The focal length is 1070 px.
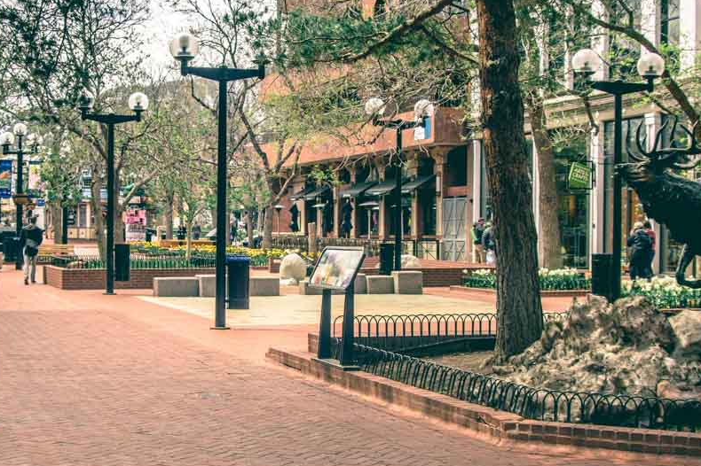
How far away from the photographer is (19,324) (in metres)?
17.9

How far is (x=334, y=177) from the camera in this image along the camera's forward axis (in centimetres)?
4764

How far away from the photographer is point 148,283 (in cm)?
2726

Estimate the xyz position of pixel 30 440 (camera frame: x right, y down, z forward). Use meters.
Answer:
(-2.59, 1.68, 8.65)

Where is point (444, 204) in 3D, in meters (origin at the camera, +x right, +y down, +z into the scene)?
(3.97, -1.23, 45.28)

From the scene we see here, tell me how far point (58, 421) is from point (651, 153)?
7.53 metres

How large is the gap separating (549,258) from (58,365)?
17.7m

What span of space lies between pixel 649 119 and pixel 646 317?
22.6m

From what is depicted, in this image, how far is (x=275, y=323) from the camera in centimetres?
1848

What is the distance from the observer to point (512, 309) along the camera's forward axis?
11372 millimetres

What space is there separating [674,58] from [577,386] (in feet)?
56.1

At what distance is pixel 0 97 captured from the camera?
3459cm

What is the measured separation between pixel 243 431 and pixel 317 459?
4.02 ft

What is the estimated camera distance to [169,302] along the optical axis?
897 inches

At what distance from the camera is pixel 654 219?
43.3ft

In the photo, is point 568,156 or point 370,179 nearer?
point 568,156

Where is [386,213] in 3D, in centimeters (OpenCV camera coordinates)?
(170, -95, 5067)

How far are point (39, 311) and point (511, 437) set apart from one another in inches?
543

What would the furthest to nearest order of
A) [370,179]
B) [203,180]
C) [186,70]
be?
[370,179], [203,180], [186,70]

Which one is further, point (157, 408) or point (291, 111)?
point (291, 111)

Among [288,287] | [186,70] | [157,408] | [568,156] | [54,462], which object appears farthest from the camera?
[568,156]

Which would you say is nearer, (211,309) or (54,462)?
(54,462)

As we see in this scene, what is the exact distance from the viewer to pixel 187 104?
4418 cm
